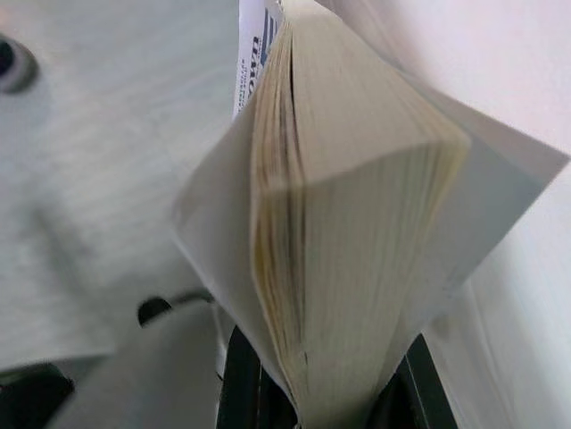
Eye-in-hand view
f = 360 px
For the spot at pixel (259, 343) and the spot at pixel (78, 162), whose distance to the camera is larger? spot at pixel (78, 162)
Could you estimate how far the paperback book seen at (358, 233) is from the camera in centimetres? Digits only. 6
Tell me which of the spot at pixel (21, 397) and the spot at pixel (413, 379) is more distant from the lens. spot at pixel (21, 397)
